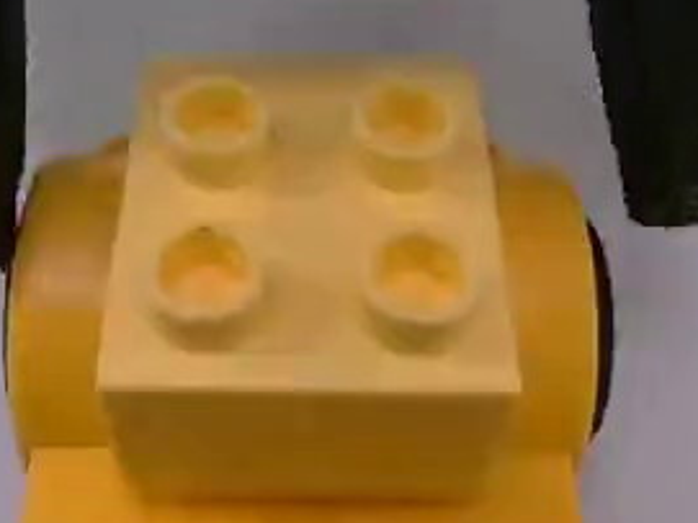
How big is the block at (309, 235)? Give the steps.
Physical size ≈ 4.1 cm
Edges: (309, 63), (309, 498)
Size in pixels = 498 − 63 = 435 px
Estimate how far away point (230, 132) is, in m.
0.092
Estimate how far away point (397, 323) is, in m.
0.079
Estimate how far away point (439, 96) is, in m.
0.094
